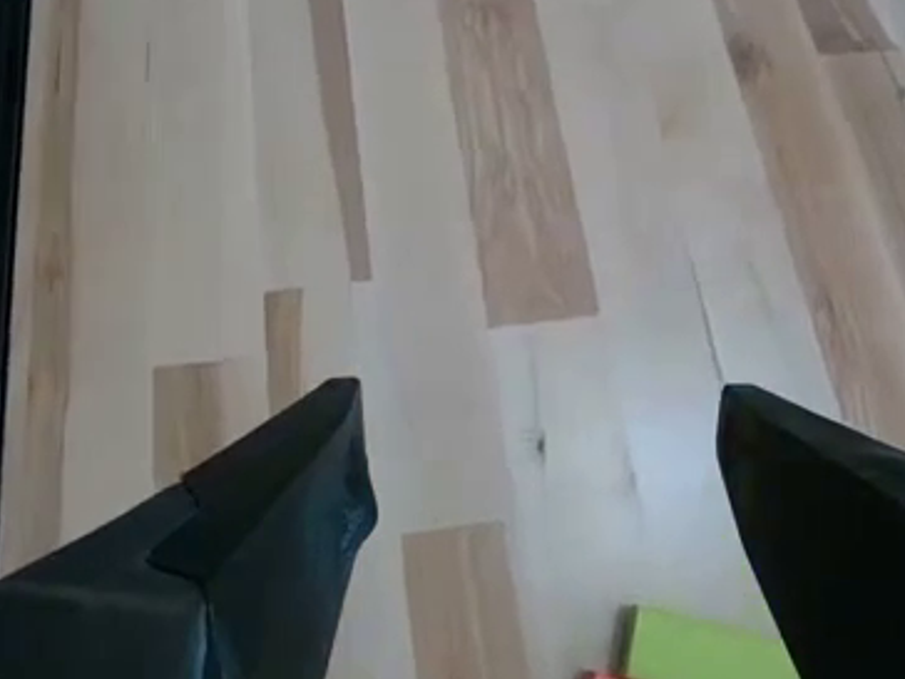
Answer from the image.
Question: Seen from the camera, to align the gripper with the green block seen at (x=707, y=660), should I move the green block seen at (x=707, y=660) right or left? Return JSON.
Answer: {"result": "left"}

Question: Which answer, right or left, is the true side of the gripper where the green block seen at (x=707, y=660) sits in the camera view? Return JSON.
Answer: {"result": "right"}

